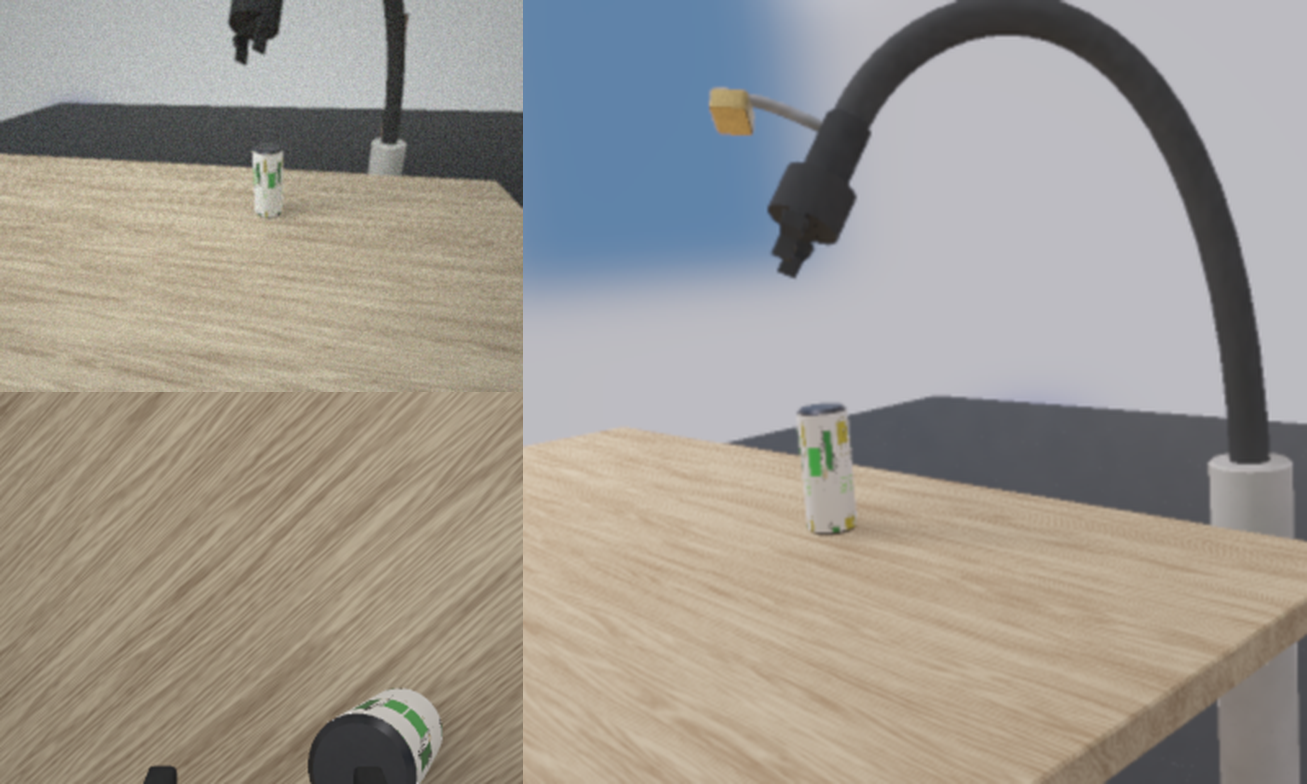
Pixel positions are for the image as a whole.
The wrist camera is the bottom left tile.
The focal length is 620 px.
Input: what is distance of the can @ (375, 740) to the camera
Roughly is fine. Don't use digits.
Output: Thirty centimetres.
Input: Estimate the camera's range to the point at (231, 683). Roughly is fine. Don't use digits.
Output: Forty-seven centimetres.
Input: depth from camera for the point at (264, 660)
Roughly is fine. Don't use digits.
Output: Forty-seven centimetres.
